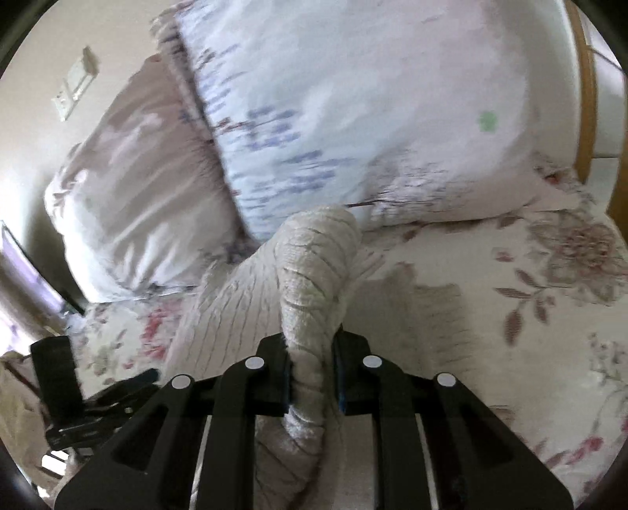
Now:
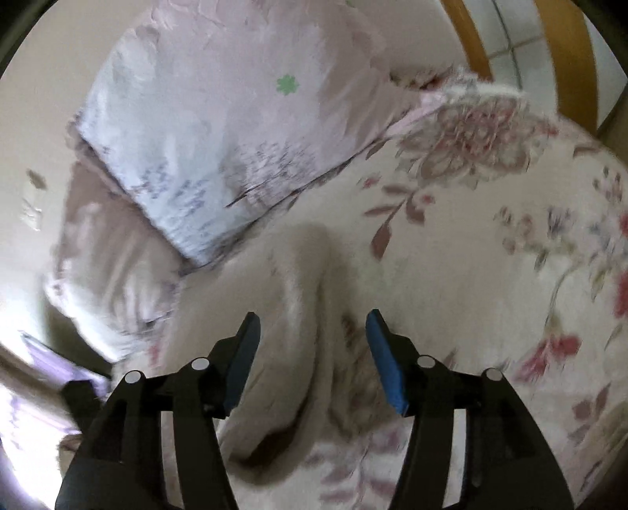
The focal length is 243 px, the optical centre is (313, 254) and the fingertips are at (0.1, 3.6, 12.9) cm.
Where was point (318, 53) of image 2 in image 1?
[518, 108]
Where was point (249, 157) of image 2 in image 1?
[408, 167]
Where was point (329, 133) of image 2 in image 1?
[491, 190]
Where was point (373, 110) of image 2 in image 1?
[519, 183]
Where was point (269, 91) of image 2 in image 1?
[472, 116]
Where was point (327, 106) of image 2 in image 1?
[505, 163]
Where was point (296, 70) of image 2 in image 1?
[501, 112]
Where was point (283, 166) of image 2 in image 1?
[435, 198]
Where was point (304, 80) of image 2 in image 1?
[503, 127]
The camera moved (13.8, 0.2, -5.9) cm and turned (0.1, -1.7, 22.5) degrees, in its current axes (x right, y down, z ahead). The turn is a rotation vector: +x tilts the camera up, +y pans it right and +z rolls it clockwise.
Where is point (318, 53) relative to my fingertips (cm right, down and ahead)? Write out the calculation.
Same point in image 1: (518, 108)
Lens distortion: too large to triangulate
Depth ≈ 19.6 cm
Right of the camera ≈ 0.5 cm
Down from the camera ≈ -21.8 cm
From the fingertips = (right, down, depth) − fingertips = (0.5, -21.8, 19.6) − (0.1, 3.6, 12.9) = (0.4, -25.4, 6.7) cm
Between the fingers? no
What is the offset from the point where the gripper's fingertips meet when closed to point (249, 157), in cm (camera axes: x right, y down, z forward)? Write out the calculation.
Same point in image 1: (408, 167)
Lens distortion: too large to triangulate
Depth ≈ 26.9 cm
Right of the camera ≈ -7.8 cm
Down from the camera ≈ -11.6 cm
From the fingertips = (right, down, depth) − fingertips = (-7.8, -11.6, 26.9) − (0.1, 3.6, 12.9) = (-7.9, -15.2, 14.0) cm
Between the fingers? no
